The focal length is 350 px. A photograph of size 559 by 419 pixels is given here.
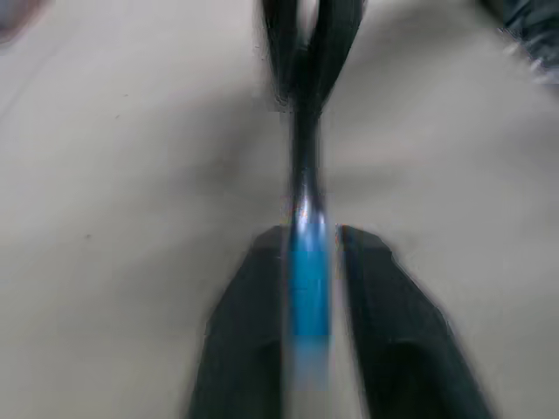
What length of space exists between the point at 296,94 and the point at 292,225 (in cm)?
4.3

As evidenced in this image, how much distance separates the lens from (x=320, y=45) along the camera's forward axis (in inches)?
4.30

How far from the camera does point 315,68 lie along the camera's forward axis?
11.0 cm

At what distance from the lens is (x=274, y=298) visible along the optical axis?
0.07 metres

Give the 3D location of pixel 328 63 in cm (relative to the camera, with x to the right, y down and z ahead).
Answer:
(1.6, -4.7, 11.0)

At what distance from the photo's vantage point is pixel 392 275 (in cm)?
7.1

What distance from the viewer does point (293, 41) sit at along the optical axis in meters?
0.11

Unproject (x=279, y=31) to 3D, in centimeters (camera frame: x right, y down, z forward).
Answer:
(0.0, -5.6, 10.7)

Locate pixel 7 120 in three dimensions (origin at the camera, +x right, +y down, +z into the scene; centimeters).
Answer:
(-23.2, -7.8, 28.9)

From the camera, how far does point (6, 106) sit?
30.5 cm

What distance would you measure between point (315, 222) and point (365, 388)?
45 millimetres

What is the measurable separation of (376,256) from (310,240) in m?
0.02

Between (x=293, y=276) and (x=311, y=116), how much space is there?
0.05 m

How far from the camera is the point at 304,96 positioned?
10.9cm

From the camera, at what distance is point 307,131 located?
0.346 ft

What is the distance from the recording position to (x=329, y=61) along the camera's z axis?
11.0cm

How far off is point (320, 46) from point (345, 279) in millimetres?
75

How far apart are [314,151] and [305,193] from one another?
0.01m
